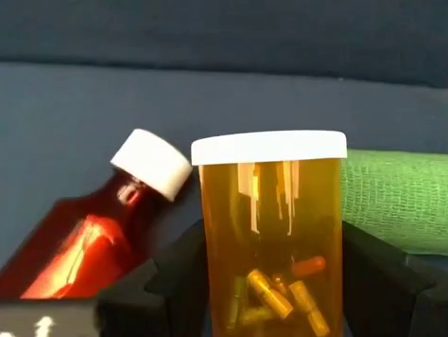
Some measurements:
Find the depth of the orange pill bottle. (Unit: millimetres)
=> The camera is separated from the orange pill bottle by 79 mm.
I need the distance between the fingertips and the white cap. (Unit: millimetres)
=> The Euclidean distance from the gripper fingertips to the white cap is 43 mm.
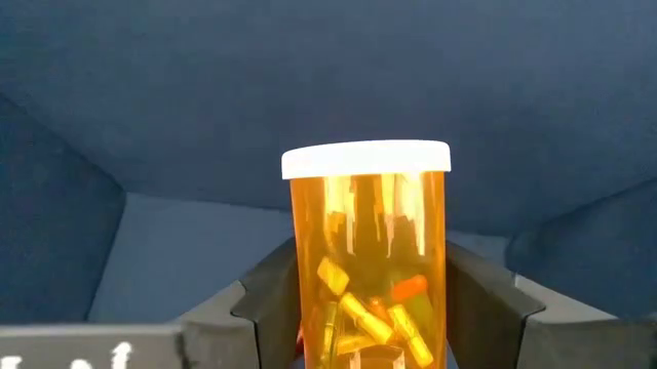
Find the depth of the upright orange pill bottle. (Unit: millimetres)
=> The camera is separated from the upright orange pill bottle by 77 mm.
